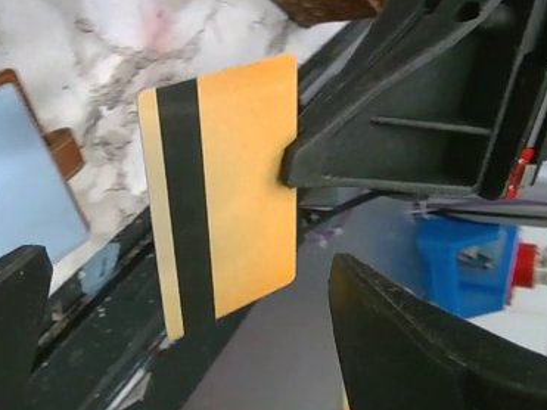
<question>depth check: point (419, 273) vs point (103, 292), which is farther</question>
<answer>Point (419, 273) is the more distant one.</answer>
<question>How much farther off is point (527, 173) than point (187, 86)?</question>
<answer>Looks like 6.4 centimetres.</answer>
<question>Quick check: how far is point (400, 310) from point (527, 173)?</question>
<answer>I get 13.7 centimetres.</answer>
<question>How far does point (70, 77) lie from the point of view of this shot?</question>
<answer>About 31.3 centimetres from the camera.</answer>
